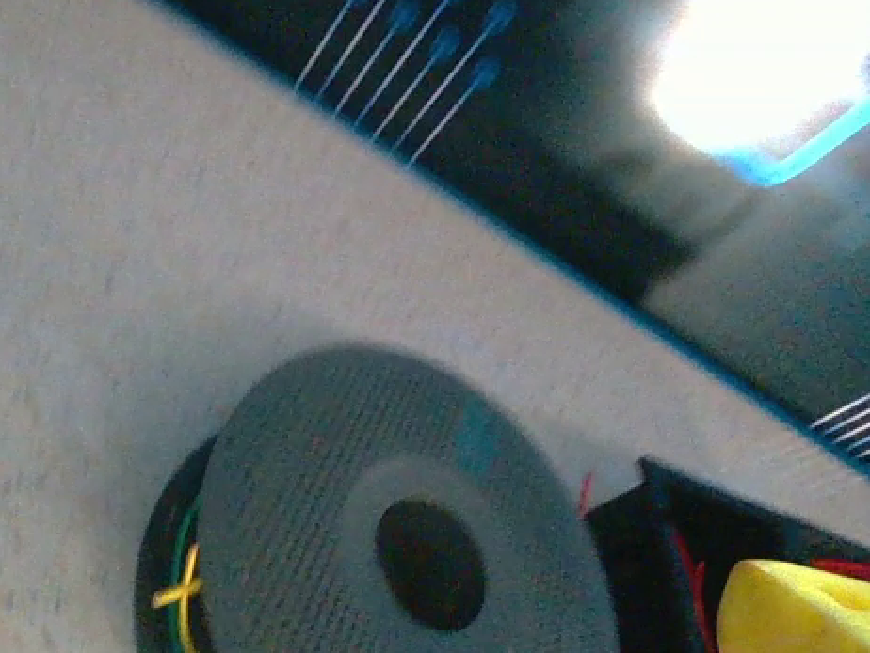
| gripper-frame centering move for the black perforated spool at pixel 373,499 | 0.8 cm to the right, then 12.1 cm down |
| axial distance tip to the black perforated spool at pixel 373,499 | 16.2 cm |
